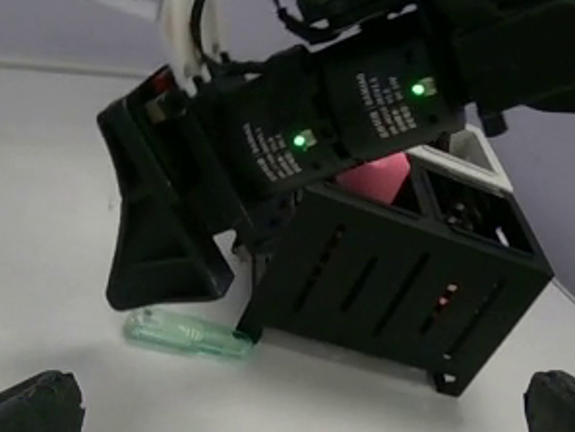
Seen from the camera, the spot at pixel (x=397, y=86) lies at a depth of 31.6cm.
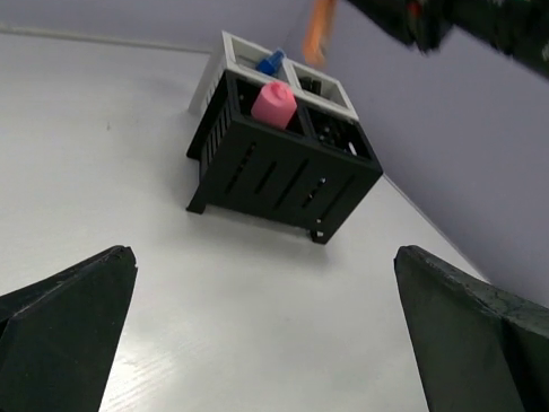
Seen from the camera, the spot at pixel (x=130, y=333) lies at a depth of 36.3cm.
